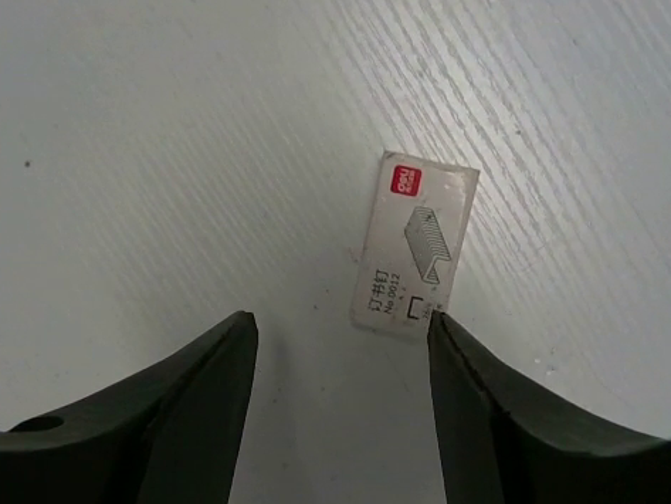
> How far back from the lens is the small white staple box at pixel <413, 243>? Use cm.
17.0cm
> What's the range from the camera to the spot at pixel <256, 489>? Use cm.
19.8cm
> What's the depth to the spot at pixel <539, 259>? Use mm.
180mm
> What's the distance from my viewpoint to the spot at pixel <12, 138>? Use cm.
20.0cm
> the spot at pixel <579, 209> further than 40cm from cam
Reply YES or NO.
NO
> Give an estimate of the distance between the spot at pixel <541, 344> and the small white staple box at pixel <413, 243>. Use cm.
5.7cm
